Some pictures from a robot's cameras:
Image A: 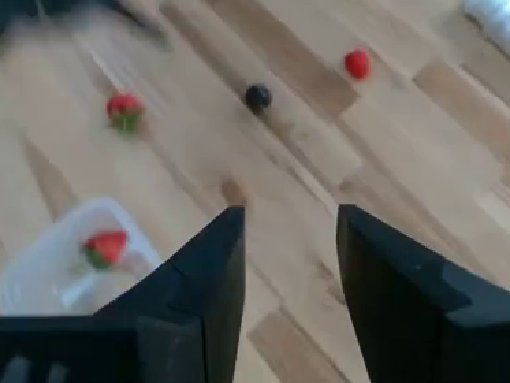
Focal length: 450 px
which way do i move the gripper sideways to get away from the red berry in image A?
left
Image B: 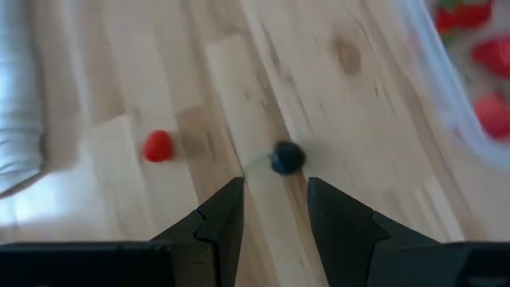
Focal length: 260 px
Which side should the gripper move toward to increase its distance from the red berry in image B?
right
